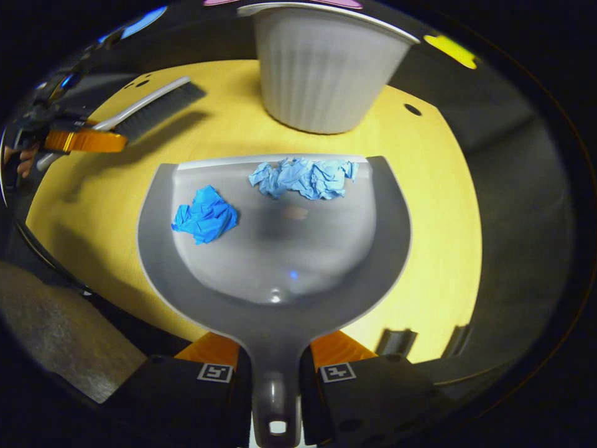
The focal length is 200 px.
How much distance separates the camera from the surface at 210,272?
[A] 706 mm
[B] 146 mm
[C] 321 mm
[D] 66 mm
B
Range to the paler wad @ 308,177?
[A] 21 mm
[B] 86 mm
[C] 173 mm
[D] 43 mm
C
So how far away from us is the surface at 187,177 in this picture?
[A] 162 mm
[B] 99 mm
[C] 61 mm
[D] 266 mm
A
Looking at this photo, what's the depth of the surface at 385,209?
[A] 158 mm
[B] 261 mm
A
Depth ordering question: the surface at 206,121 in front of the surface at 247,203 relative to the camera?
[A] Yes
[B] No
B
